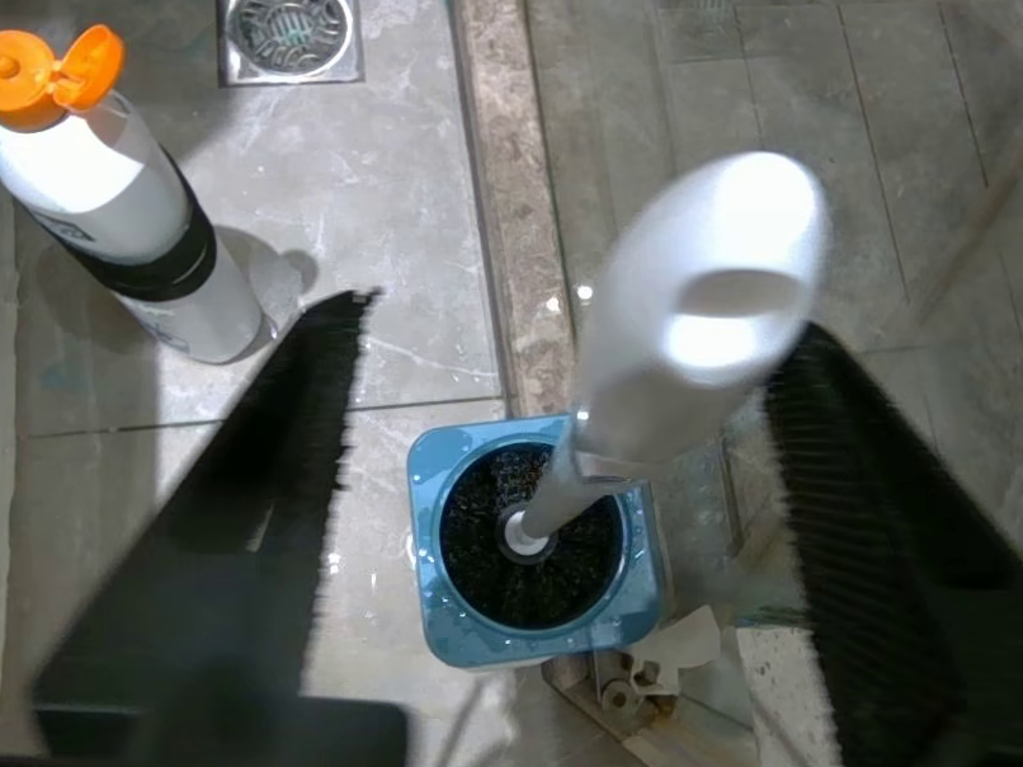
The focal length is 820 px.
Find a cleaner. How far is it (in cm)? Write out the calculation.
Pixel: (88, 170)
Endpoints: (47, 229), (173, 164)
Size in pixels = √((173 - 47)² + (229 - 164)²) = 142 px
Real size ≈ 5.6 cm
Distance from the camera = focal length × real size / size in pixels = 820 × 5.6 / 142 = 32.3 cm
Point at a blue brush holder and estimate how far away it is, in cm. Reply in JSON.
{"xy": [471, 640], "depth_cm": 33.3}
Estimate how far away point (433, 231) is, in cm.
55.7
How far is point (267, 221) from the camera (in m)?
0.556
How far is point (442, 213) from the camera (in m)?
0.561
